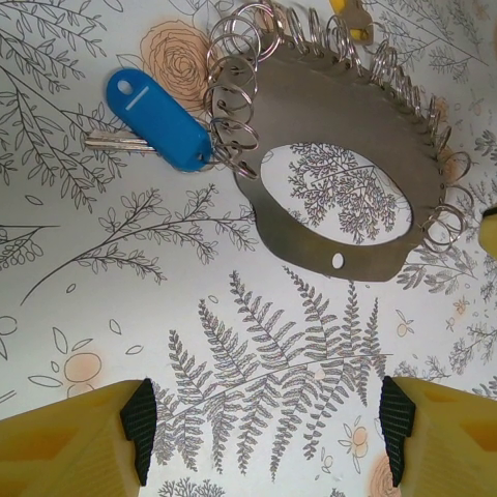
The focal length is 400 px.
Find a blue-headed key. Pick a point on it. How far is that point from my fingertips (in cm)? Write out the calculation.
Where the fingertips would meet: pixel (268, 396), depth ≈ 9.4 cm
Blue-headed key: pixel (156, 118), depth ≈ 16.2 cm
Forward = object depth − fingertip depth = 16.2 − 9.4 = 6.8 cm
Right of the fingertips ≈ -4.3 cm
Down from the fingertips ≈ -8.7 cm
Distance = √(forward² + right² + down²) = √(6.8² + (-4.3)² + (-8.7)²) = 11.8 cm
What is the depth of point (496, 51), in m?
0.316
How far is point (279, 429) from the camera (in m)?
0.195
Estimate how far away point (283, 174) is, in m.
0.200
